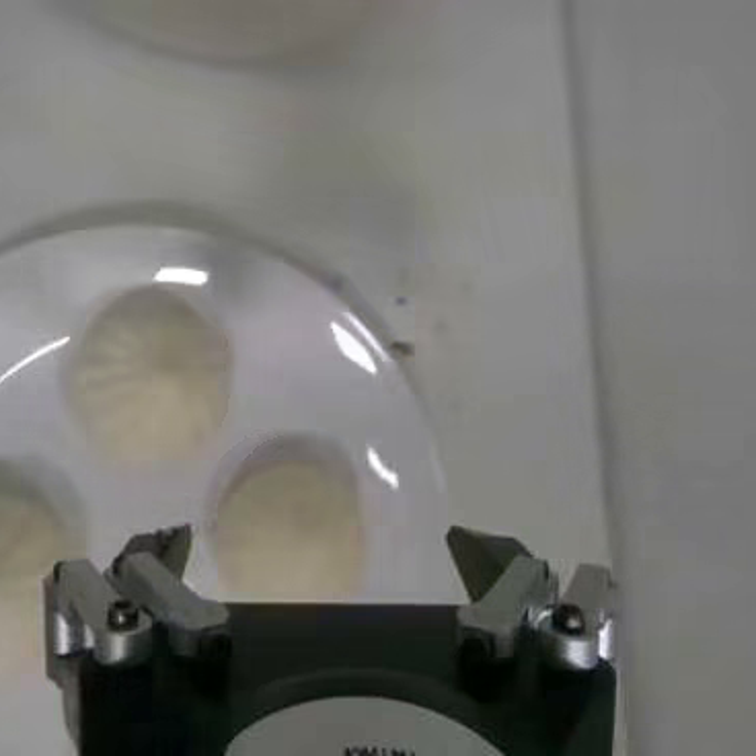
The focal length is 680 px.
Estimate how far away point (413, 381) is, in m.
0.412
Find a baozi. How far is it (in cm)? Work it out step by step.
Pixel: (288, 514)
Edges: (214, 527), (362, 527)
Span in pixels = 362 - 214 = 148 px
True span ≈ 8.4 cm
Distance from the camera = focal length * true span / span in pixels = 680 * 8.4 / 148 = 38.6 cm
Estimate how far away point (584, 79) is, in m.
0.490
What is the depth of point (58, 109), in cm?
35.6
